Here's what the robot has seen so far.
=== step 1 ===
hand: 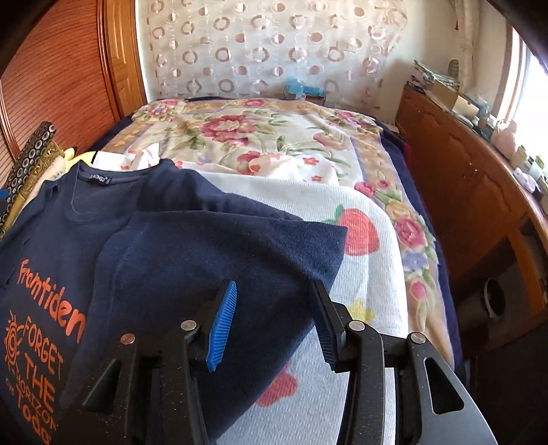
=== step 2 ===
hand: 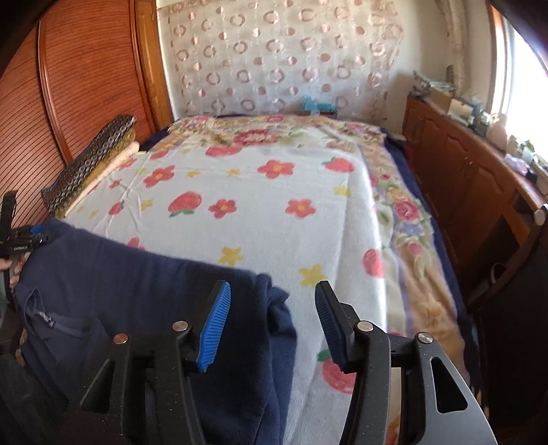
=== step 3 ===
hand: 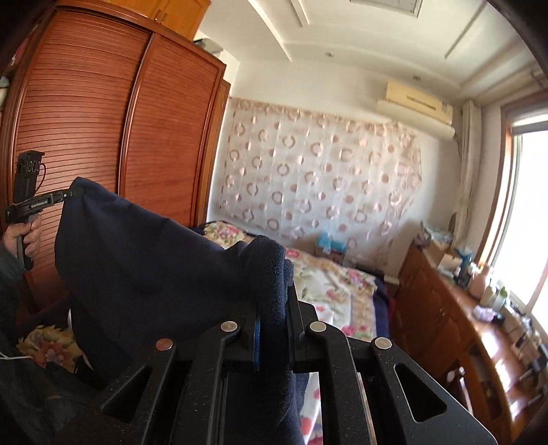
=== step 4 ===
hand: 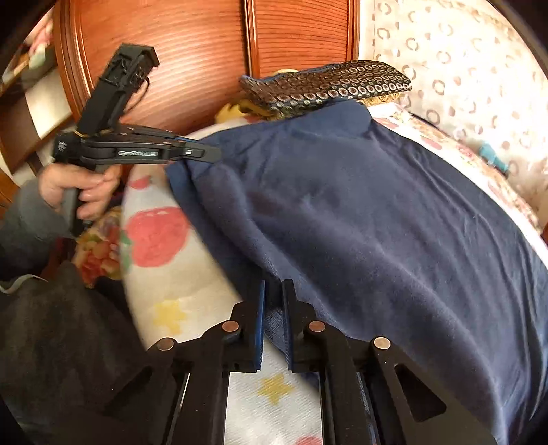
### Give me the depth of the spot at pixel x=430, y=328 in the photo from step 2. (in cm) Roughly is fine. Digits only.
34

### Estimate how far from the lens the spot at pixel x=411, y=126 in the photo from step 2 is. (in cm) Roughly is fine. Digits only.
138

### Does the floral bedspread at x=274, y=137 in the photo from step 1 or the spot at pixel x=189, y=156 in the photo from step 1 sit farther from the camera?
floral bedspread at x=274, y=137 in the photo from step 1

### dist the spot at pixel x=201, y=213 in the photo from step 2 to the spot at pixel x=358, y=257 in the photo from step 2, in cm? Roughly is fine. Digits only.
19

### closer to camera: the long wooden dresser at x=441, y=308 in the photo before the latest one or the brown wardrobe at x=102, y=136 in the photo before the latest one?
brown wardrobe

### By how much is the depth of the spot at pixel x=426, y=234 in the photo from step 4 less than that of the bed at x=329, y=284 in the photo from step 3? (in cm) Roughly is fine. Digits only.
120

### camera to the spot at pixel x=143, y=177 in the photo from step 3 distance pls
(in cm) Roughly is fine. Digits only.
101

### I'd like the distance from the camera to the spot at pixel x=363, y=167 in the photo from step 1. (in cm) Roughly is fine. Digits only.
67

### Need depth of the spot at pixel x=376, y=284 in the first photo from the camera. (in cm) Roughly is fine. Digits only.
13

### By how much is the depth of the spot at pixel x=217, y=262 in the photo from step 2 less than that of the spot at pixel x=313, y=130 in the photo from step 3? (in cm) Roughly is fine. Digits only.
176

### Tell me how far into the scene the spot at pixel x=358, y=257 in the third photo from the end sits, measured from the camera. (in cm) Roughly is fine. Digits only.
19

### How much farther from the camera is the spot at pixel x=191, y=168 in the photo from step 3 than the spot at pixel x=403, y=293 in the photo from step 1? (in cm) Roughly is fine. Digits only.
128

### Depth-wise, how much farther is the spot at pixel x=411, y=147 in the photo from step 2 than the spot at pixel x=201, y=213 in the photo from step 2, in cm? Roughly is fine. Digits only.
120

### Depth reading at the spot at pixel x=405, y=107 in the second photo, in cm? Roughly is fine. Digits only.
144

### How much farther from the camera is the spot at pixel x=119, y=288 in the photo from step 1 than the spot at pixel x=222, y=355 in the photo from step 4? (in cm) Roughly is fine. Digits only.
5

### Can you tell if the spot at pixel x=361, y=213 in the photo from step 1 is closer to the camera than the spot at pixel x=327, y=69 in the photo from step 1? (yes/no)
yes

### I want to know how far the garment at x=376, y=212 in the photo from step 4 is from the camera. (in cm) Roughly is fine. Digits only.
15

